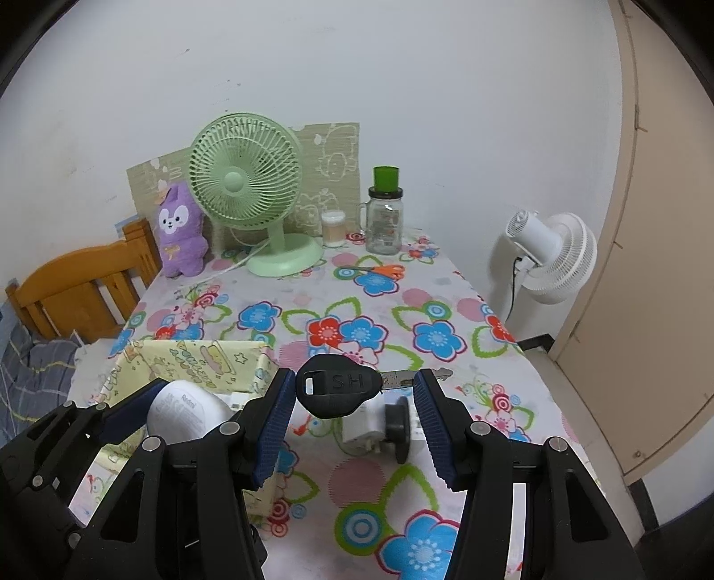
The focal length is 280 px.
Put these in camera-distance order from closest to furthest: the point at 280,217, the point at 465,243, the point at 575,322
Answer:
the point at 280,217 → the point at 465,243 → the point at 575,322

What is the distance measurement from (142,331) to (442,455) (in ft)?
1.798

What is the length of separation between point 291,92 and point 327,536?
0.737 meters

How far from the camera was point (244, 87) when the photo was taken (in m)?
0.421

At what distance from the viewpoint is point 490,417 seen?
0.280 meters

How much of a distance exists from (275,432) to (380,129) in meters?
0.650

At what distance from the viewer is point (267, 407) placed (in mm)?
88

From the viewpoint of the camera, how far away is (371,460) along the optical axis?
0.253 meters

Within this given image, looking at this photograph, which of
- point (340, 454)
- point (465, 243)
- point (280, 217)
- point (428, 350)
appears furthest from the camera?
point (465, 243)

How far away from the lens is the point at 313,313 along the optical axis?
0.442m

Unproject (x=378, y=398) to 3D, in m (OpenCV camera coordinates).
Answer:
(0.025, 0.095, 0.269)

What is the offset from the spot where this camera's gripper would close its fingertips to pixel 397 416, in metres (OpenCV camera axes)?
(0.041, 0.070, 0.119)

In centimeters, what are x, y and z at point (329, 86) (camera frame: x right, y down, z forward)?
(-5.5, -48.0, 45.9)

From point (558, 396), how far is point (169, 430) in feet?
4.815

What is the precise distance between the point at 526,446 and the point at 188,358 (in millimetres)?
313

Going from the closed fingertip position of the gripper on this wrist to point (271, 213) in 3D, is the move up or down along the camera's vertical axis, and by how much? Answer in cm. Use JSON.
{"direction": "up", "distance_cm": 19.1}

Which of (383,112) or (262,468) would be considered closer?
(262,468)

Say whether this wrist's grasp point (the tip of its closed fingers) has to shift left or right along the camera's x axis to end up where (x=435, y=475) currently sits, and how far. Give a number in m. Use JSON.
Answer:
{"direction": "right", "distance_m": 0.081}

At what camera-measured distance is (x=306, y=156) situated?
0.559 metres

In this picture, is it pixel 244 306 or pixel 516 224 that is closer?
pixel 244 306

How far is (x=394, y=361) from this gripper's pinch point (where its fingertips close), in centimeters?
23.7

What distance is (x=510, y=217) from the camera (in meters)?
0.736

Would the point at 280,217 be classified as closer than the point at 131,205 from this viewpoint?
Yes

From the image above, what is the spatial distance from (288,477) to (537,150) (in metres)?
0.970

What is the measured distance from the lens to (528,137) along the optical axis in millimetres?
572

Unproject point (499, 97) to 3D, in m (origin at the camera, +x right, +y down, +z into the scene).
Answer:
(0.384, -0.551, 0.497)

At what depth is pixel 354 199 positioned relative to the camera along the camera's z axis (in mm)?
643
